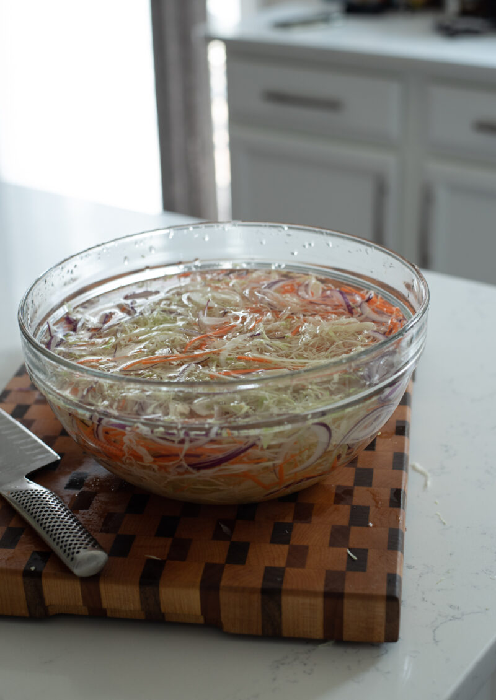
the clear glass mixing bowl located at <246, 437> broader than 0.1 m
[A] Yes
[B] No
A
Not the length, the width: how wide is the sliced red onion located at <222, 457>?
0.007 m
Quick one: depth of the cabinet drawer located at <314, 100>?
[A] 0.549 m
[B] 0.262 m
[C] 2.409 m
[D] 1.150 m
C
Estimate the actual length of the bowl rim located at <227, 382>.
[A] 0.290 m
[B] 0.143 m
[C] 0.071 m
A
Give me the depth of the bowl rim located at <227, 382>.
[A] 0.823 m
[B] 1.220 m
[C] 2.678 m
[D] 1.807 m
A
